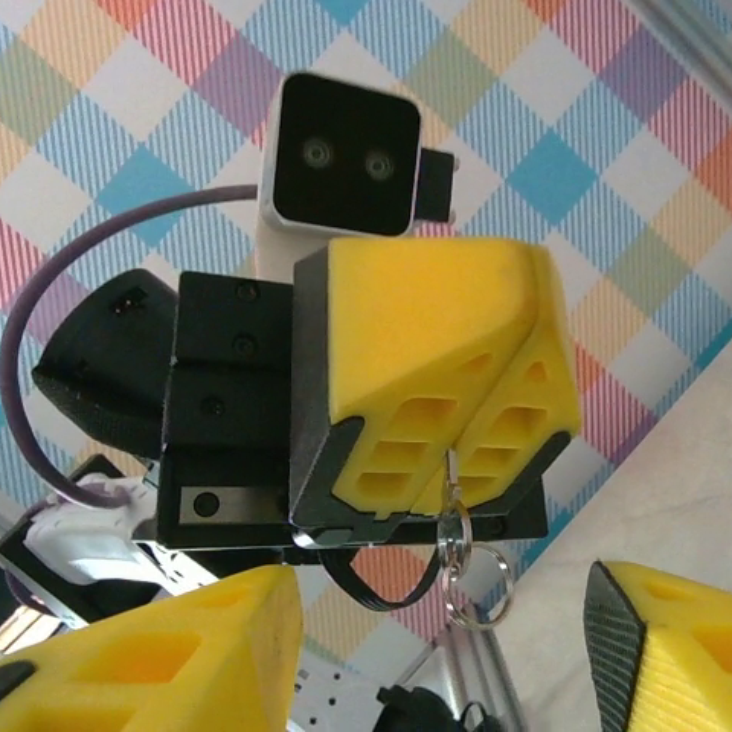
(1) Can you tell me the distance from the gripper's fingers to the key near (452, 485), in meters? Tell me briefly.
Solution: From the fingertips, the distance to the key near (452, 485) comes to 0.030 meters.
